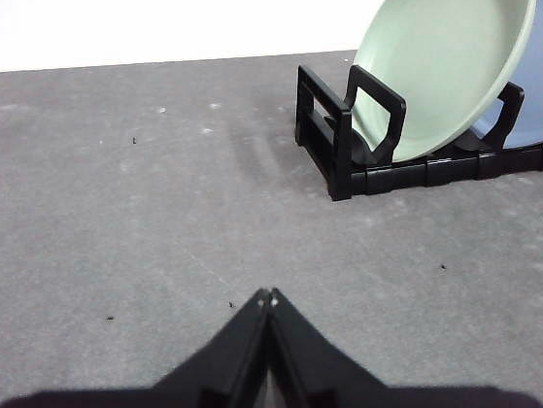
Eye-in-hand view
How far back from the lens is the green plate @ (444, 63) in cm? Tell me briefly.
Along the camera's viewing axis, the green plate @ (444, 63) is 37.9cm out.

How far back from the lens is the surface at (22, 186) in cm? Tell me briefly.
Along the camera's viewing axis, the surface at (22, 186) is 38.2cm out.

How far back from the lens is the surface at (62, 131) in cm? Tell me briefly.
Along the camera's viewing axis, the surface at (62, 131) is 47.4cm out.

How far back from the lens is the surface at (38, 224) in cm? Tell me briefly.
Along the camera's viewing axis, the surface at (38, 224) is 33.6cm out.

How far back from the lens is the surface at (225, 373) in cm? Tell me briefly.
Along the camera's viewing axis, the surface at (225, 373) is 8.2cm out.

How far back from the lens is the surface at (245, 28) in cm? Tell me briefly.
Along the camera's viewing axis, the surface at (245, 28) is 69.8cm out.

